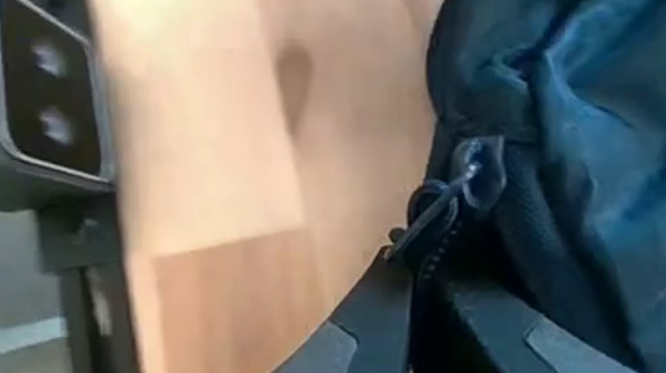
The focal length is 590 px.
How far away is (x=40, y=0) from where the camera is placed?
185mm

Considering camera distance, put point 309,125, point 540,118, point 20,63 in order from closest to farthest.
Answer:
point 540,118
point 20,63
point 309,125

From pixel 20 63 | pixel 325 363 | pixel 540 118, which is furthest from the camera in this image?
pixel 20 63

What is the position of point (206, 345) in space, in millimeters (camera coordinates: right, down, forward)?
(-34, 43, 163)

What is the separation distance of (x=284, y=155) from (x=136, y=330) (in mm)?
64

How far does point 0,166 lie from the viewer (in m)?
0.13

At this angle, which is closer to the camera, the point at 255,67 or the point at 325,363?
the point at 325,363

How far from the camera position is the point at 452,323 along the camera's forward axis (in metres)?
0.08

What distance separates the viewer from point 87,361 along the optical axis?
0.530 feet

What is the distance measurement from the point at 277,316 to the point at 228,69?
7.4 centimetres

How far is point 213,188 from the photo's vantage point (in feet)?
0.56

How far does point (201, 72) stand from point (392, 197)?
6.9cm

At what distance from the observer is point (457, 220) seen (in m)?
0.09

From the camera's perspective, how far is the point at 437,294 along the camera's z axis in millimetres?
86

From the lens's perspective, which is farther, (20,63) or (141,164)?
(141,164)

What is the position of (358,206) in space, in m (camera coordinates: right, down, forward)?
(0.007, 0.006, 0.166)

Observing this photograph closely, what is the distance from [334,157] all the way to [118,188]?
2.51 inches

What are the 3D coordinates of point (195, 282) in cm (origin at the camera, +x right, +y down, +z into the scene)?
(-3.8, 2.7, 16.6)

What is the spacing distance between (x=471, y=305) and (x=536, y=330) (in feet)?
0.03

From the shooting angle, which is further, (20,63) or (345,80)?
(345,80)

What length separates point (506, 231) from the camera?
0.09 metres

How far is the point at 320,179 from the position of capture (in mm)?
169
